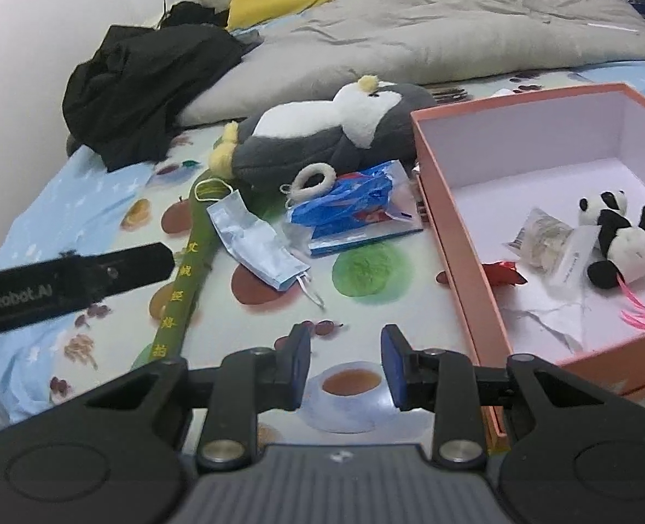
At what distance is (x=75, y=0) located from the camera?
53.56 inches

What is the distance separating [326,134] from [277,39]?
700mm

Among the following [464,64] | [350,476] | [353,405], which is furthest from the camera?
[464,64]

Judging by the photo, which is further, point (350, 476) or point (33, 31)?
point (33, 31)

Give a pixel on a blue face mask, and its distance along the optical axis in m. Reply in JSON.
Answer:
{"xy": [255, 238], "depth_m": 0.500}

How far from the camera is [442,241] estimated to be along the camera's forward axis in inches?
15.79

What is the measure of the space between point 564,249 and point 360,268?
220mm

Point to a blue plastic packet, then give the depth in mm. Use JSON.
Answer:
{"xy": [358, 210], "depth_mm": 462}

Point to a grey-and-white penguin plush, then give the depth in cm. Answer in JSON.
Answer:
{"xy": [331, 134], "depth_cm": 52.2}

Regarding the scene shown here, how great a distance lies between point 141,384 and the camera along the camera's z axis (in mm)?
80

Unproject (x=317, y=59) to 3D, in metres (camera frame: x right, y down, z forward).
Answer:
(-0.014, -0.423, 0.781)

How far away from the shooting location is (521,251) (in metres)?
0.362

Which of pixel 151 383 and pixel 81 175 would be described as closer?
pixel 151 383

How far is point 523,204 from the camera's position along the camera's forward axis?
451 millimetres

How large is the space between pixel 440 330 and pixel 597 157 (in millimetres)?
356

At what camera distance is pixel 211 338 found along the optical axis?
0.433 meters

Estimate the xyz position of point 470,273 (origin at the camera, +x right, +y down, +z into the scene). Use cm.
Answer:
(10.8, 0.9, 28.4)

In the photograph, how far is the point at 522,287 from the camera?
0.357m

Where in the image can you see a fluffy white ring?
[314,177]

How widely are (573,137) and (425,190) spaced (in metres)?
0.226

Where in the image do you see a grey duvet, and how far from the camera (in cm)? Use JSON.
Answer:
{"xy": [446, 19], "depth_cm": 74.2}

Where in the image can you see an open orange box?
(452,226)

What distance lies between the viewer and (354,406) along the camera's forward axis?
341 mm
